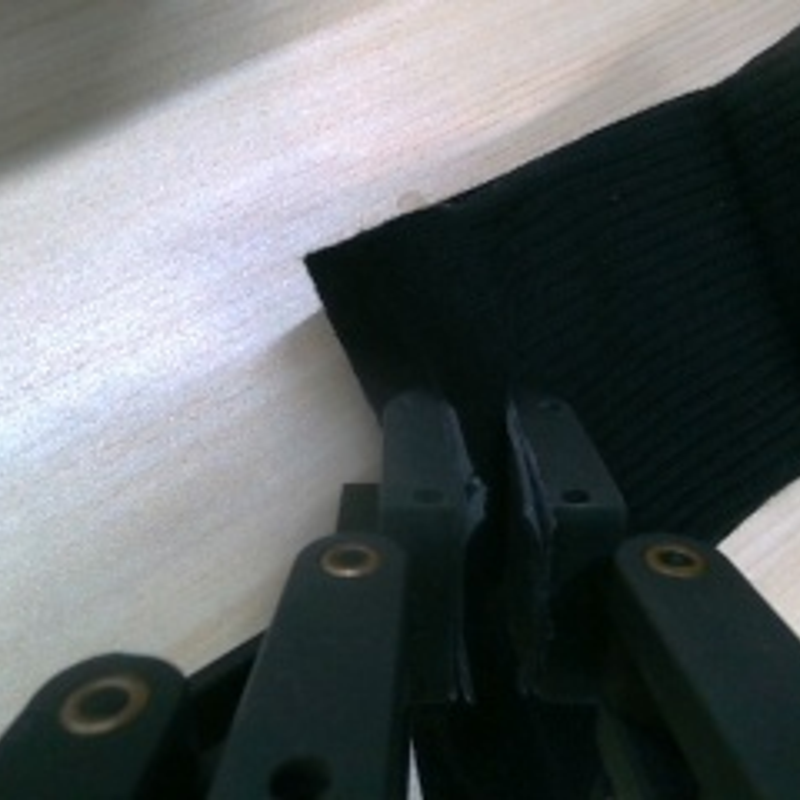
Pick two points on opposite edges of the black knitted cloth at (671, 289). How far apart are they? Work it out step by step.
True span ≈ 6.9 cm
Endpoints: (597, 134), (769, 495)
Apparent span = √((769 − 597)² + (495 − 134)²) = 400 px
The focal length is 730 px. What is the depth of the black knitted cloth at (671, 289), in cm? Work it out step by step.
Distance from the camera = focal length × true span / apparent span = 730 × 6.9 / 400 = 12.6 cm
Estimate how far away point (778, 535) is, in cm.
15.7
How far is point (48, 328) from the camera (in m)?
0.115
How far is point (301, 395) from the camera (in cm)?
12.7
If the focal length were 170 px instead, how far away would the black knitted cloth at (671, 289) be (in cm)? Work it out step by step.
Distance from the camera = focal length × true span / apparent span = 170 × 6.9 / 400 = 2.9 cm
